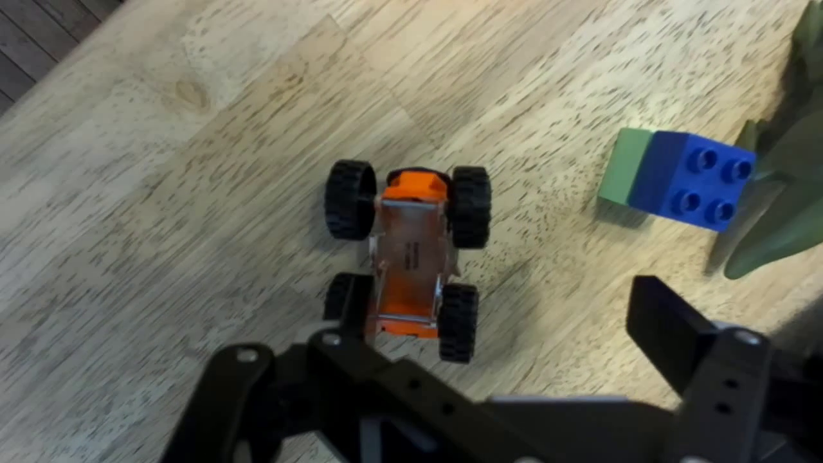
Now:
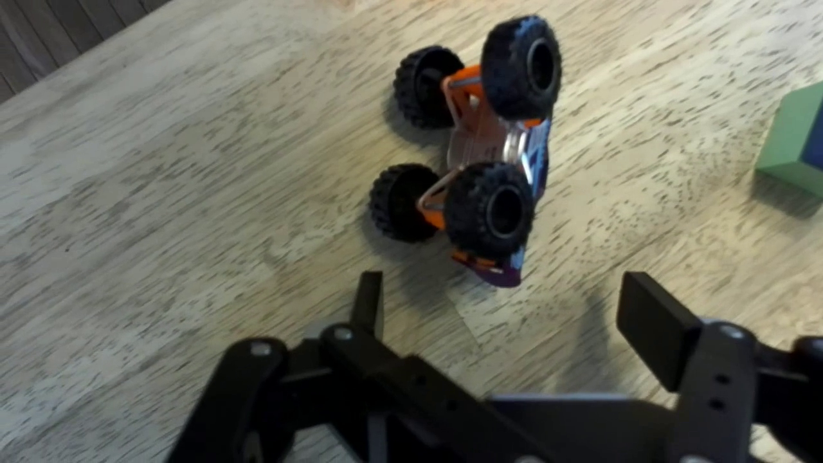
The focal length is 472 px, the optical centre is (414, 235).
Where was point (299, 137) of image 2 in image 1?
[188, 245]
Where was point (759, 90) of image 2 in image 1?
[601, 127]
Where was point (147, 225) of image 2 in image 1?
[62, 351]
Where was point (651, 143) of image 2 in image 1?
[512, 190]
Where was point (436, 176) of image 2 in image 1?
moved
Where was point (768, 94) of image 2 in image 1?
[608, 129]
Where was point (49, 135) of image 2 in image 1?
out of view
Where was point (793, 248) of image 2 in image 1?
[626, 251]
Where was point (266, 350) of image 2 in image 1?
on the gripper
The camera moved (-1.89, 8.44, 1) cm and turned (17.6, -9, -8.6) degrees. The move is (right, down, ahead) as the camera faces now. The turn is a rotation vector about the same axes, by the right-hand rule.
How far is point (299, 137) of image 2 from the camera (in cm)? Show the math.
Match in image 1: (188, 245)
Lens distortion: small
Without the rotation = (188, 245) rotated by (-17.6, 9, 8.6) degrees = (256, 361)
Shift in y = 361 - 137 = 224 px
Pixels from centre = 361 - 235 = 126 px
Depth = (focal length * move down - pixels from centre * move ahead) / shift = (472 * 8.44 - 126 * 1) / 224 = (3983.68 - 126) / 224 = 3857.68 / 224 = 17.2 cm
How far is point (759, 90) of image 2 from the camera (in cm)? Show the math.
Match in image 1: (601, 127)
Lens distortion: small
Without the rotation = (601, 127) rotated by (-17.6, 9, 8.6) degrees = (694, 308)
Shift in y = 308 - 90 = 218 px
Pixels from centre = 308 - 235 = 73 px
Depth = (focal length * move down - pixels from centre * move ahead) / shift = (472 * 8.44 - 73 * 1) / 218 = (3983.68 - 73) / 218 = 3910.68 / 218 = 17.9 cm
